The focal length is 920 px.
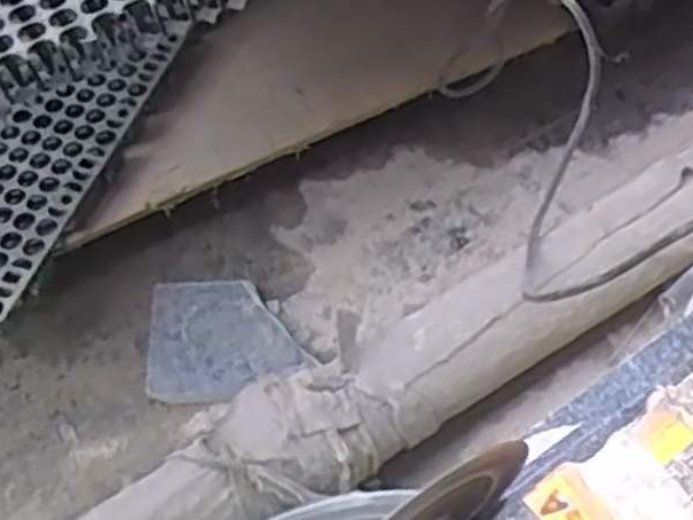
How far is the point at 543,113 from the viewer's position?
94.3 cm

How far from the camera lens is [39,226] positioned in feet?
2.676

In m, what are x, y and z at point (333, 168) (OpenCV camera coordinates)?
(-0.013, -0.091, 0.917)

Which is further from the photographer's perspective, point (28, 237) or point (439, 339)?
point (28, 237)

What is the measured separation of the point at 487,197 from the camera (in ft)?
3.012

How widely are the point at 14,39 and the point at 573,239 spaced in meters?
0.469

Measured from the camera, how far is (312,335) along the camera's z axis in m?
0.834

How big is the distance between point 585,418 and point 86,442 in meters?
0.493

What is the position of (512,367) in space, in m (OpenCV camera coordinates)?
(0.137, 0.088, 0.758)

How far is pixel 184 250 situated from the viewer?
0.864 meters

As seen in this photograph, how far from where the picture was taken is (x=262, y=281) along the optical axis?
0.859m

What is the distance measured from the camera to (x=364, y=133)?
3.037 ft

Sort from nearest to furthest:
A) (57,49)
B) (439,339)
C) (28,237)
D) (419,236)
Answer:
(57,49)
(439,339)
(28,237)
(419,236)

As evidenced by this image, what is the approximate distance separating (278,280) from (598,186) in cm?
33.4

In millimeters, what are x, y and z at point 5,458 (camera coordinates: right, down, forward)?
(-292, 170, 782)

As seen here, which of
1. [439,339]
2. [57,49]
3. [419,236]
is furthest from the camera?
[419,236]

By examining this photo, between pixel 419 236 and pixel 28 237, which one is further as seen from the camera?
pixel 419 236

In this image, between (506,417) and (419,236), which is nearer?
(506,417)

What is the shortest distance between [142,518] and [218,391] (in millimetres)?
158

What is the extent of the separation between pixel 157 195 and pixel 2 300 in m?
0.172

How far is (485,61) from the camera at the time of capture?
3.064 ft

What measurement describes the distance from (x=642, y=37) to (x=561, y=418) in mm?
695

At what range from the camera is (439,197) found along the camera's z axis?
0.918m
